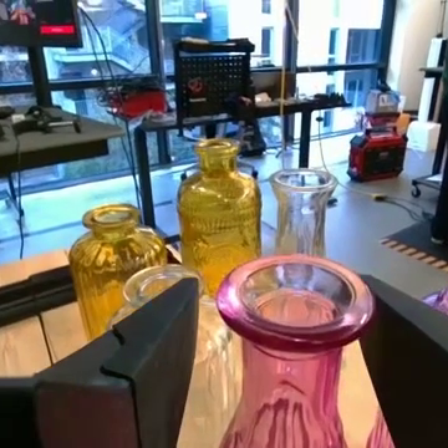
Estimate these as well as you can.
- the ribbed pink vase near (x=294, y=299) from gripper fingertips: 1.6 cm
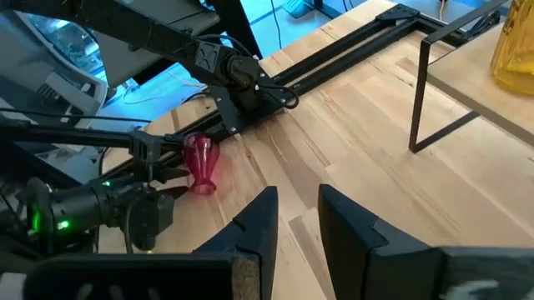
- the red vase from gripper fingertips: 37.8 cm
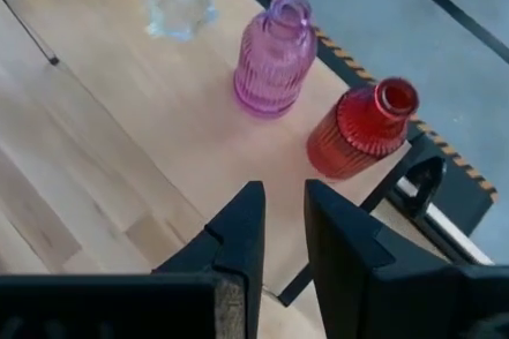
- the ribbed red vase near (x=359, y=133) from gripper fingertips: 17.3 cm
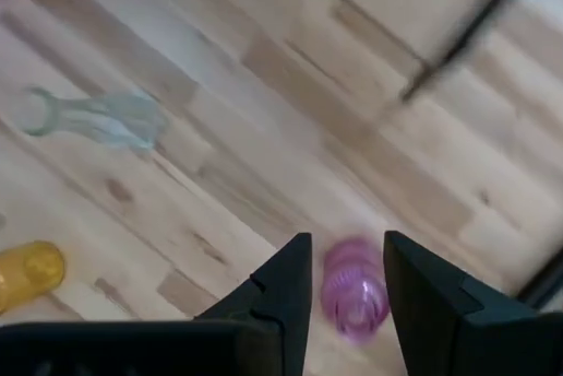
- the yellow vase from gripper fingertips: 40.3 cm
